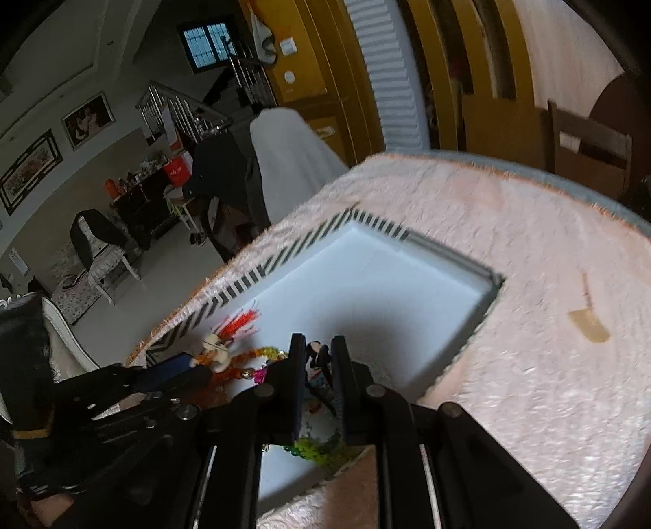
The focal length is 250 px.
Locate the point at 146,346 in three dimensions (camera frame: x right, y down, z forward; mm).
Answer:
(-250, 102, 300)

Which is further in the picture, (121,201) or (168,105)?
(121,201)

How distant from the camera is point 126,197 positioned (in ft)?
7.899

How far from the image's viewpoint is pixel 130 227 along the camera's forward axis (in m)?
2.574

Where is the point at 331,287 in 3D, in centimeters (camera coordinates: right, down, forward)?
(2.0, 1.1, 28.3)

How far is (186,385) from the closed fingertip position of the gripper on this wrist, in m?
0.100

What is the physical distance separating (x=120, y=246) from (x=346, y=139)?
2866 mm

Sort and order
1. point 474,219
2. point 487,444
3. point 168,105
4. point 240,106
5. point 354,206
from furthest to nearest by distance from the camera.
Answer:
point 240,106 → point 168,105 → point 354,206 → point 474,219 → point 487,444

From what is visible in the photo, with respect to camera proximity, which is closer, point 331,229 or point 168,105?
point 331,229

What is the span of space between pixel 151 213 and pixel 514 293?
359.3 centimetres

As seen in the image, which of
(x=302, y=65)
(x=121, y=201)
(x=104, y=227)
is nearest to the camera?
(x=302, y=65)

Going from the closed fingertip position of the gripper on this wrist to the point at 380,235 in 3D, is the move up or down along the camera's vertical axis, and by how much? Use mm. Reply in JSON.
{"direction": "up", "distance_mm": 91}

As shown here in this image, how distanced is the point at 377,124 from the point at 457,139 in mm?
373

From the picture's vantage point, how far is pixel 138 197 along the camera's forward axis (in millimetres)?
2525

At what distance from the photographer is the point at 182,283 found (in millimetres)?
1915

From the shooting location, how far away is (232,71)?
104.22 inches

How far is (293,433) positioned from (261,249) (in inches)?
13.62

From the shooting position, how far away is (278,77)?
0.940 metres

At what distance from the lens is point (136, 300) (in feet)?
6.566

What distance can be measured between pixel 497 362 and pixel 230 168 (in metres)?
0.980

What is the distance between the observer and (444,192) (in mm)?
371

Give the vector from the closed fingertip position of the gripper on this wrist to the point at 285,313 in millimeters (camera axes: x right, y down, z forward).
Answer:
(-33, 2, 146)

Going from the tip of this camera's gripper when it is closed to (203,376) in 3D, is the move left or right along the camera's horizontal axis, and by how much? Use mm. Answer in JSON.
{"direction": "left", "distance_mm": 84}

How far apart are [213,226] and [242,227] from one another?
132mm

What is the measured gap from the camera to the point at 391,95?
0.820m

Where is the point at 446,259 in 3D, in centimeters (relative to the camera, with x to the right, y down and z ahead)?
(13.9, -1.9, 23.4)
